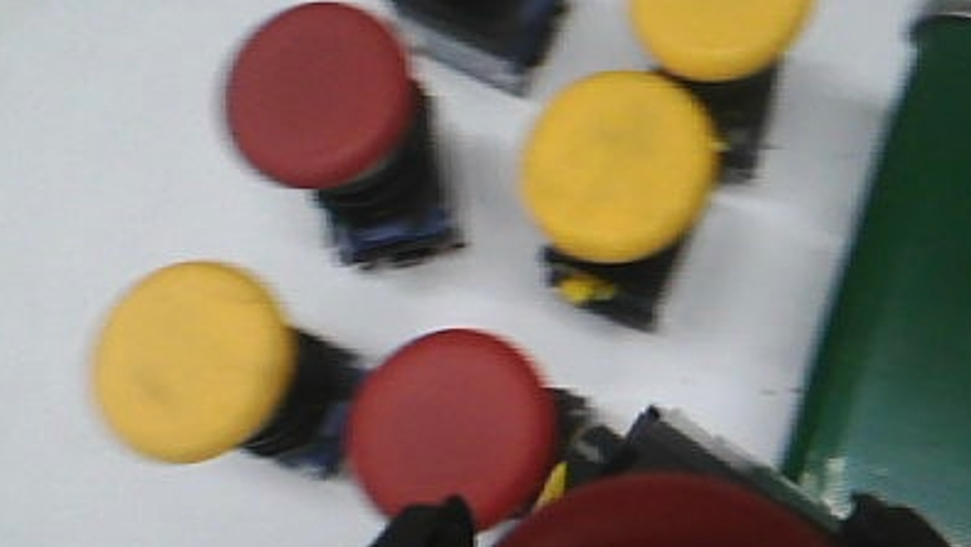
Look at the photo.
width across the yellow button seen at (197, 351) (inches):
1.5
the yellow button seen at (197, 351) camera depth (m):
0.226
